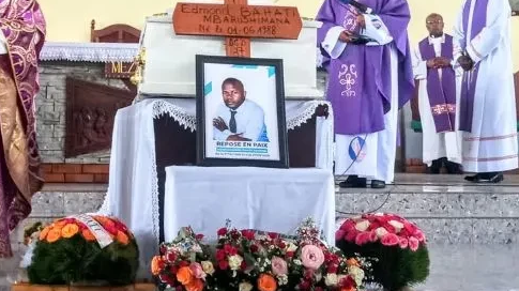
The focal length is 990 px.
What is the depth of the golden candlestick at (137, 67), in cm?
432.8
